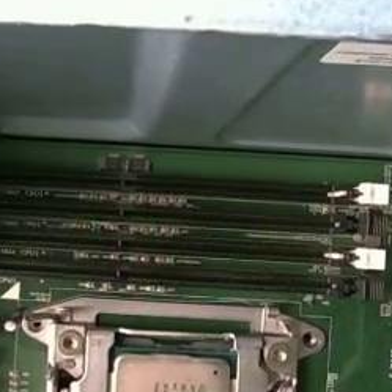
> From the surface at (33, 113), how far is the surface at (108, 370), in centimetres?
8.7 cm.
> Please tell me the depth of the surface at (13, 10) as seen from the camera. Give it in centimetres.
6.6 cm.
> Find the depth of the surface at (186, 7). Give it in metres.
0.068 m.
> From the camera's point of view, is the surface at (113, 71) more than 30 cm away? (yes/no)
No.
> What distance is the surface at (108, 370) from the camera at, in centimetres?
20.2 cm.
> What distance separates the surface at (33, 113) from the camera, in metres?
0.193 m.
